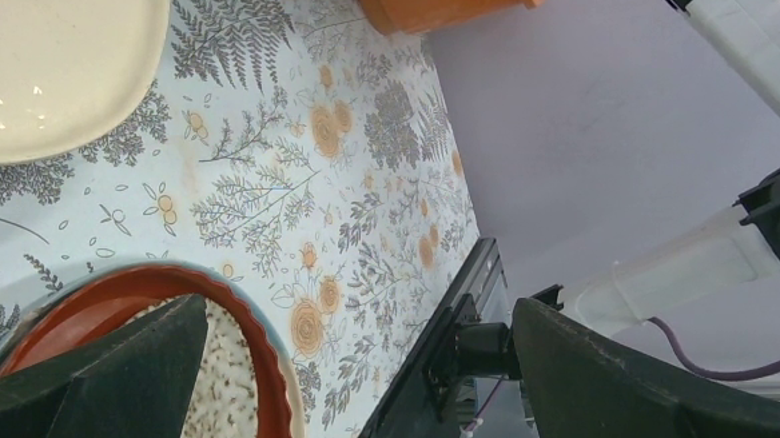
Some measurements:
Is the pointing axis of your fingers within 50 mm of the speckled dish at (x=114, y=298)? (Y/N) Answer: N
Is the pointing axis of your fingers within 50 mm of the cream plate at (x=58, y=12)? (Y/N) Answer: N
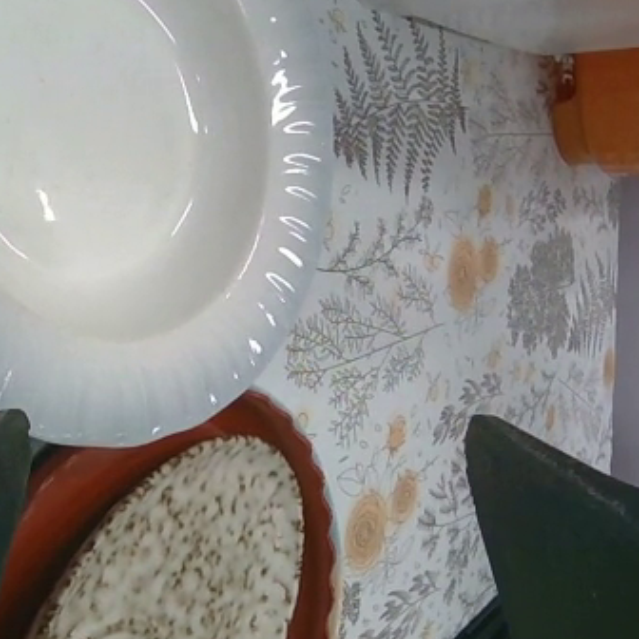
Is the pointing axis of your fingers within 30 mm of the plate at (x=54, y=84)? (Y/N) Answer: N
